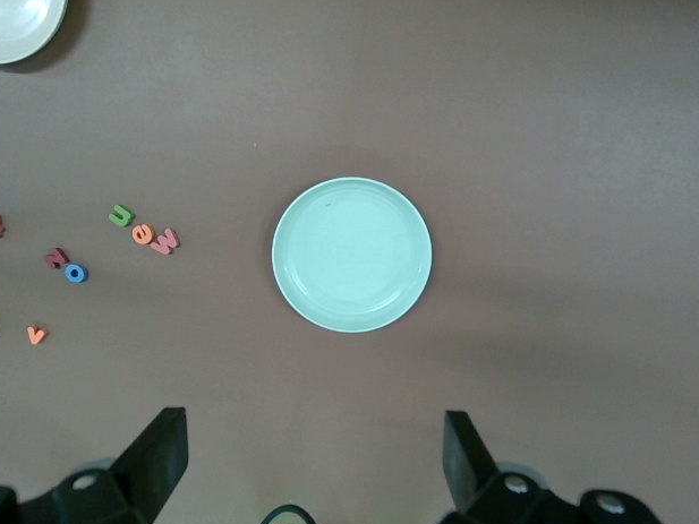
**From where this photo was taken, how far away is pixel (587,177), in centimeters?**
Looking through the camera, pixel (587,177) is about 53.7 cm away.

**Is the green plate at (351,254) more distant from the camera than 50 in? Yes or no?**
No.

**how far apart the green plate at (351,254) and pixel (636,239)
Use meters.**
As the crow flies, the green plate at (351,254) to pixel (636,239) is 0.361 m.

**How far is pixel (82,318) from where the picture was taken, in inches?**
The estimated depth of pixel (82,318) from the camera is 23.8 in.

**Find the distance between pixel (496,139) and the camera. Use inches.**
From the lens, pixel (496,139) is about 20.9 in away.

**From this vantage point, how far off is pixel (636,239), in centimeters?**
Seen from the camera, pixel (636,239) lies at a depth of 55.2 cm.

